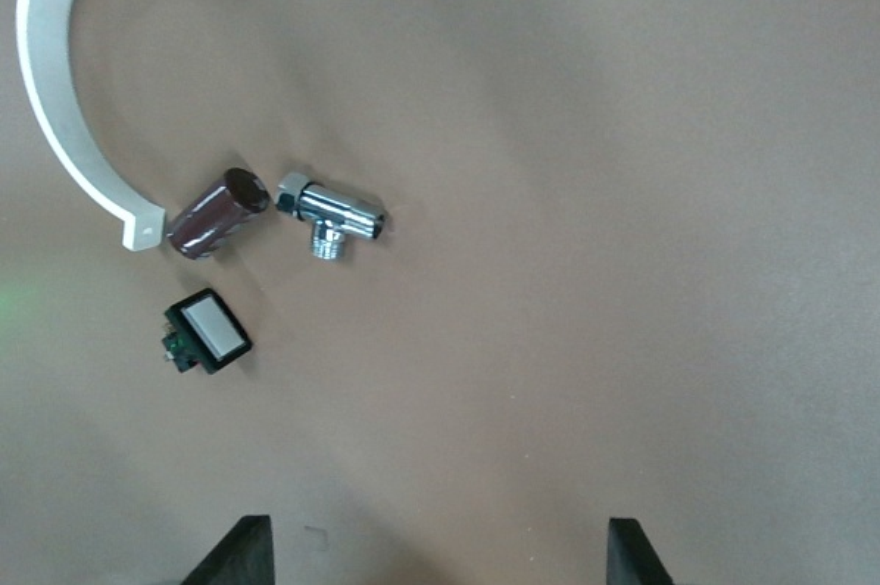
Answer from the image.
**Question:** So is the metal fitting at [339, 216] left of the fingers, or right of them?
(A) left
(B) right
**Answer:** A

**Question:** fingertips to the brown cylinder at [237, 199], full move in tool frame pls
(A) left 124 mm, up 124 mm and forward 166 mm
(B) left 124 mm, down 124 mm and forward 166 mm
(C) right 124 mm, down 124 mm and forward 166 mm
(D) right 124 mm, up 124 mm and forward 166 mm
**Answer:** A

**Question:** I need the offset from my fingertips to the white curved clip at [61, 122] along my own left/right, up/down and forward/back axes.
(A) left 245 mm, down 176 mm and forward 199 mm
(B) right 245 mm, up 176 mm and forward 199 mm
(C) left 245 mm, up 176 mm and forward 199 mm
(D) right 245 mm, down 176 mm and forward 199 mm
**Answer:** C

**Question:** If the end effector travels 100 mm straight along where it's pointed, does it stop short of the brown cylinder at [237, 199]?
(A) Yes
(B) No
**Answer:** A

